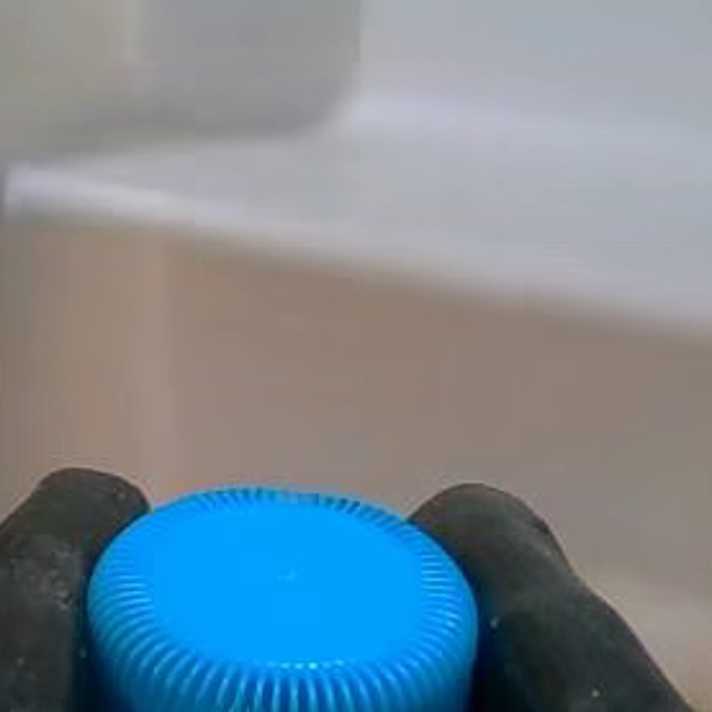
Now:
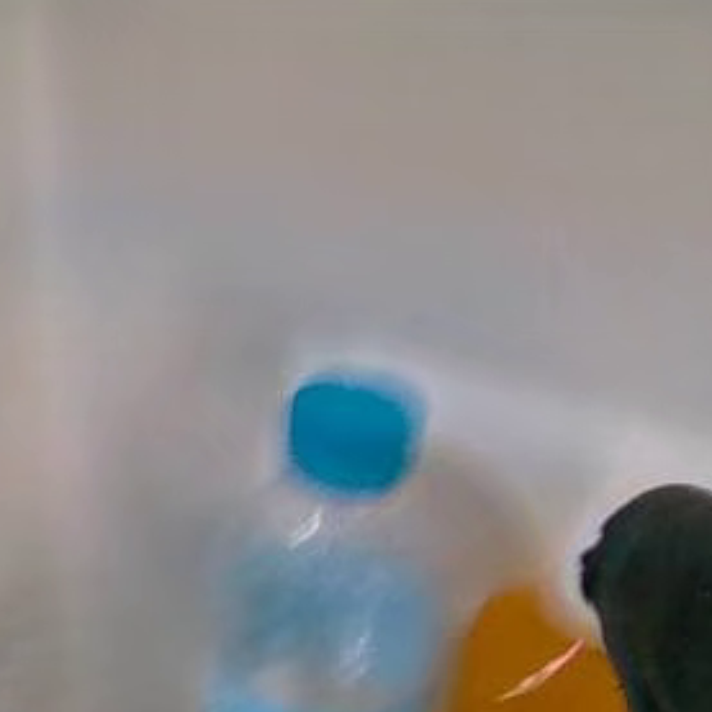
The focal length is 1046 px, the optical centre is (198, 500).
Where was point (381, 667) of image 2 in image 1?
out of view
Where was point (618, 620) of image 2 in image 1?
on the gripper
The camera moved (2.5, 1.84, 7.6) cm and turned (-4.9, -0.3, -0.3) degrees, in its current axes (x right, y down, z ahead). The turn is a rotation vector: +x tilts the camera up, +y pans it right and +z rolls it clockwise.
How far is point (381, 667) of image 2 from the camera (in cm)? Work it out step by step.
Match in image 1: out of view, so can't triangulate
Depth ≈ 22.5 cm
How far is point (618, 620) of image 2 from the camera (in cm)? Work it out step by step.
Match in image 1: it moves with the camera, so can't triangulate
Depth ≈ 9.9 cm
